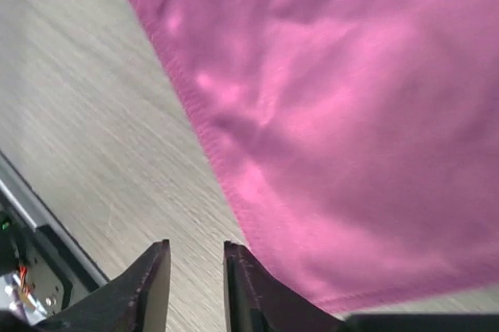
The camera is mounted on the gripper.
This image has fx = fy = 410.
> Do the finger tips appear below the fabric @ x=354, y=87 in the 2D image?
yes
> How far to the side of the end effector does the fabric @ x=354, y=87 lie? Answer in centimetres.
5.9 centimetres to the right
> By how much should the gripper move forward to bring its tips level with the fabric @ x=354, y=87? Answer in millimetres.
approximately 50 millimetres
